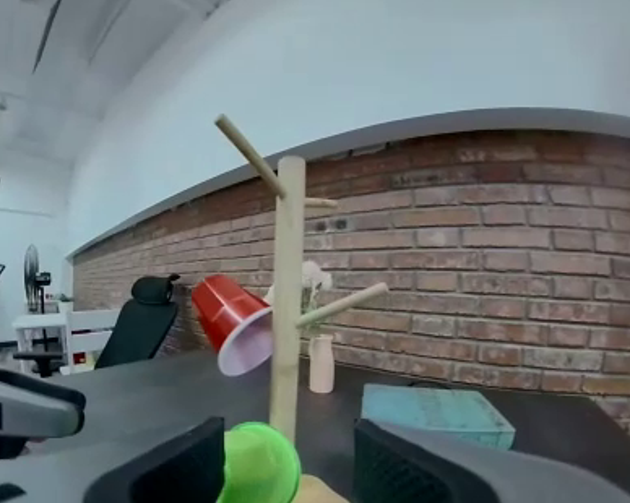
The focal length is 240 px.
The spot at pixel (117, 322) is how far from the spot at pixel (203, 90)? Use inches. 51.4
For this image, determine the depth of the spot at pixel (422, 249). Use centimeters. 66.5
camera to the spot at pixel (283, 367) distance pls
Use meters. 0.163
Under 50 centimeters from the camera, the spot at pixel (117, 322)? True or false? False.
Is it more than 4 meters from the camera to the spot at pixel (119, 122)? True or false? False.
